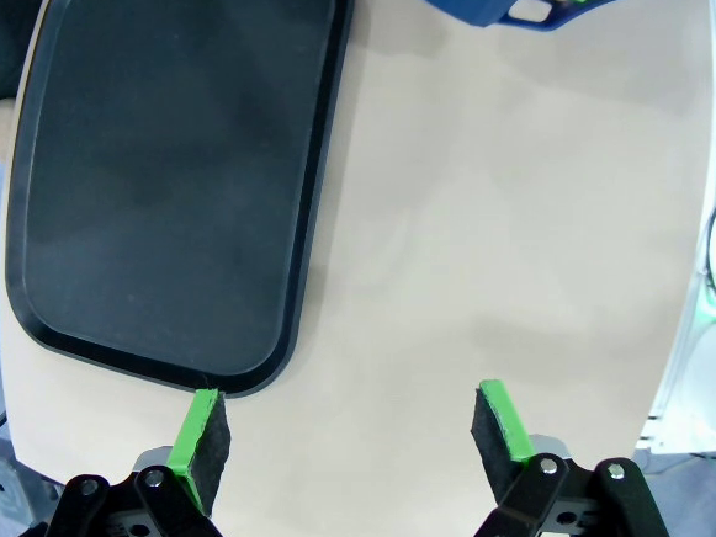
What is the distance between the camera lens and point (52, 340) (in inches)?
12.30

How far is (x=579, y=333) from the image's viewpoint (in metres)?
0.31

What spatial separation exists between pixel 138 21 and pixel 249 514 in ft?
1.38

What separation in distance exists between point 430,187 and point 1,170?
5.180 feet

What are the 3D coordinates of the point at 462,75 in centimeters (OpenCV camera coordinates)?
(7.3, -13.4, 28.5)

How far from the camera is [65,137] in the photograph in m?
0.30

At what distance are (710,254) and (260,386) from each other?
1.717ft

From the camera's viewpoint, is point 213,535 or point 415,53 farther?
point 415,53

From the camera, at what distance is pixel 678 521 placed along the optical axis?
4.153 ft

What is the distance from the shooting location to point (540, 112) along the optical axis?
11.30 inches

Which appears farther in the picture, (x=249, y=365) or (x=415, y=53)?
(x=249, y=365)

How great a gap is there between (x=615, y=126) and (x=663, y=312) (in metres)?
0.15

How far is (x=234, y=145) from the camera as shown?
29.5cm

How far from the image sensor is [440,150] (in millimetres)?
294

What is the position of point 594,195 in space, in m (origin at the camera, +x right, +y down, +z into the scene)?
(0.174, -0.054, 0.294)

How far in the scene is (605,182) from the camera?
292mm

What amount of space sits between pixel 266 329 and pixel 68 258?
17.8cm

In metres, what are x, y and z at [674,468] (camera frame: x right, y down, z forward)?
(1.171, 0.731, 1.229)

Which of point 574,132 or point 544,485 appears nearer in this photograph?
point 544,485

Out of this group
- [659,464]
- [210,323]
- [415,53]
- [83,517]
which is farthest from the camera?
[659,464]

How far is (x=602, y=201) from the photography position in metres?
0.29

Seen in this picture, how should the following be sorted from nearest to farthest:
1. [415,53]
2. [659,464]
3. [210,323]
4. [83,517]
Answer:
[83,517] → [415,53] → [210,323] → [659,464]

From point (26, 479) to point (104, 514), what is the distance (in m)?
1.35
